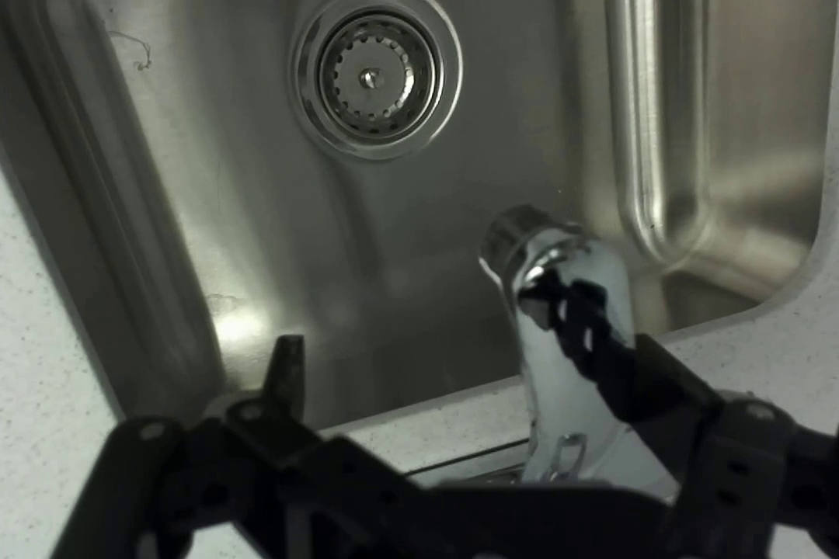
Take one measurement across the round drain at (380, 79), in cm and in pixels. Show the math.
True size ≈ 12.2 cm
Opposite edges: (294, 79), (460, 79)
Apparent size = 460 - 294 = 166 px
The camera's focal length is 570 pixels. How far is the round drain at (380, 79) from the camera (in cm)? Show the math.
Distance = focal length × true size / apparent size = 570 × 12.2 / 166 = 41.9 cm
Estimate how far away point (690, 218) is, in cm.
41.8
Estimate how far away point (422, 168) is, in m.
0.431
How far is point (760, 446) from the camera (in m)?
0.101
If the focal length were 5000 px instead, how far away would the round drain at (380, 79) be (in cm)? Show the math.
Distance = focal length × true size / apparent size = 5000 × 12.2 / 166 = 367.5 cm
